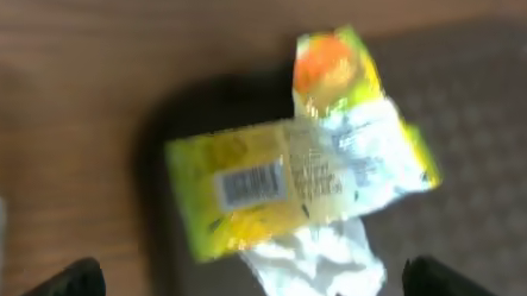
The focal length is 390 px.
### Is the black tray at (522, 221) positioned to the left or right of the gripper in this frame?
right

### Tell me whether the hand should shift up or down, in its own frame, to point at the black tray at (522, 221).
down

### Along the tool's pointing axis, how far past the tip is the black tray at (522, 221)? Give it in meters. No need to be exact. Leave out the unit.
0.11

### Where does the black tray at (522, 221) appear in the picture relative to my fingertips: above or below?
above

